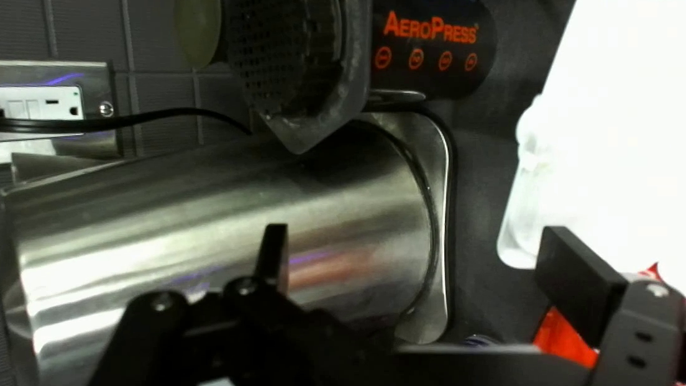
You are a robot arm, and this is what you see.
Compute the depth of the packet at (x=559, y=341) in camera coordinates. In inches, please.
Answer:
8.5 inches
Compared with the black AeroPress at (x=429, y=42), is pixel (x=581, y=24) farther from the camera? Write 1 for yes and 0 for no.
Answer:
0
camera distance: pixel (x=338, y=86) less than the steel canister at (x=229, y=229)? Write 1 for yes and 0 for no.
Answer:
1
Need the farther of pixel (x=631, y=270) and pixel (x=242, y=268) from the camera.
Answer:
pixel (x=242, y=268)
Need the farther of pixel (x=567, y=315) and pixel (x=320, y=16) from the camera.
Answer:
pixel (x=320, y=16)
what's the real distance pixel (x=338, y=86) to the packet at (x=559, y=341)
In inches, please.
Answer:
6.1 inches
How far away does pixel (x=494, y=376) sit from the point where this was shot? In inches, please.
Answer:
3.5 inches
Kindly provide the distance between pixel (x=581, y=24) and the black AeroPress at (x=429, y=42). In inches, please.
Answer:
3.9 inches
